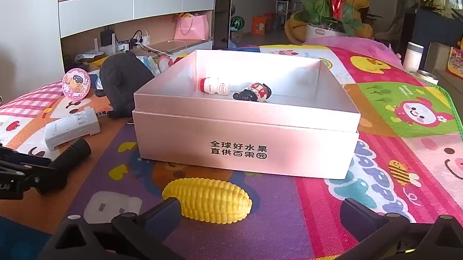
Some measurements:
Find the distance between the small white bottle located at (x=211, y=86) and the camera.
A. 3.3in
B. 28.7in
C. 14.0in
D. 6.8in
C. 14.0in
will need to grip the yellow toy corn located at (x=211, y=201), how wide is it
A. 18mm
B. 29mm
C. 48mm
B. 29mm
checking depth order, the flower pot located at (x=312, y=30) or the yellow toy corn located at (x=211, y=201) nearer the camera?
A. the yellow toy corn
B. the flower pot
A. the yellow toy corn
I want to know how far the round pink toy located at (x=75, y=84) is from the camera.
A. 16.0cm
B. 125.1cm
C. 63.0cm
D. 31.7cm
D. 31.7cm
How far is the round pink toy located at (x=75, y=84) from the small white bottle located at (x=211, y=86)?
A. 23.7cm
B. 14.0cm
A. 23.7cm
